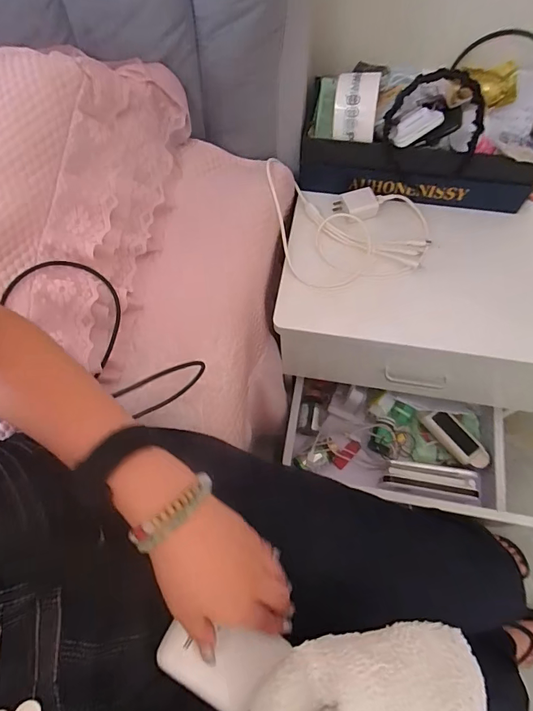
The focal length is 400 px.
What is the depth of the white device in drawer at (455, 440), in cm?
79.0
